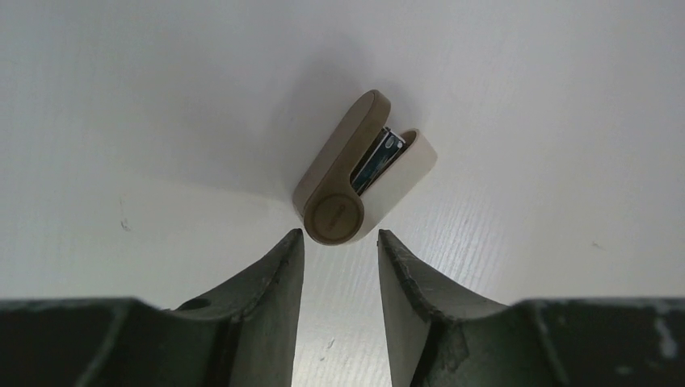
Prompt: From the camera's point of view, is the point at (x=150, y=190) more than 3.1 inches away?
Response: Yes

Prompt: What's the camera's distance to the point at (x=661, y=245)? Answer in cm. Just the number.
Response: 24.4

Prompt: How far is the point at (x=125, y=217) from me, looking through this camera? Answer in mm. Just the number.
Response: 143

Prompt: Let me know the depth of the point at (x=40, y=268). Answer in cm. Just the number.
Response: 14.0

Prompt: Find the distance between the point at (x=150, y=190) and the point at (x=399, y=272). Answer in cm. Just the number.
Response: 10.9

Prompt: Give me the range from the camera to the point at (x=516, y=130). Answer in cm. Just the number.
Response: 18.4

